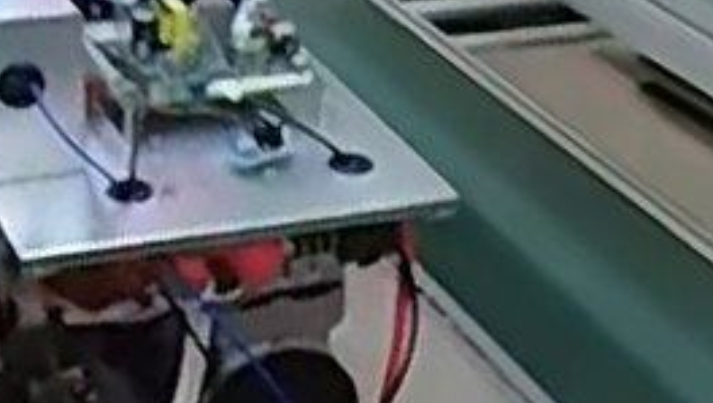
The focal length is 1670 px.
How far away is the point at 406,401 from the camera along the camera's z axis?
1186 mm

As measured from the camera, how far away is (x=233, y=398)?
119.4 centimetres

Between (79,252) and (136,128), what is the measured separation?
0.19 m

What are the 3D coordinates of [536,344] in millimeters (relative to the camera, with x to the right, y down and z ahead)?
(190, 152, 1769)

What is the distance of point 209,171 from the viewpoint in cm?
109.2

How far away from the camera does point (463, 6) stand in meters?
2.63

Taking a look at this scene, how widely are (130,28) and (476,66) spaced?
1.33 m

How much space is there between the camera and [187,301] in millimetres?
1092

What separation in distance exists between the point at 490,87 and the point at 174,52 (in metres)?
1.34

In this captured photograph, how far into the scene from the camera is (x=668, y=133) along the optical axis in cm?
237.6

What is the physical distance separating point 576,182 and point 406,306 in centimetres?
86.1

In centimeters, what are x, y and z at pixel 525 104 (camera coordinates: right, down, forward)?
(24.6, -14.1, 245.2)

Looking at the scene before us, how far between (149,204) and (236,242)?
0.201ft

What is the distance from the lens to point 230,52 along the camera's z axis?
1.22m

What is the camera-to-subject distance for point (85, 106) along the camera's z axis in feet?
3.63

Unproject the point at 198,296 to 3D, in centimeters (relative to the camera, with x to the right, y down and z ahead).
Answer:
(-10.3, 6.2, 108.8)

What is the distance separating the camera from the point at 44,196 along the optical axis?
1082 millimetres
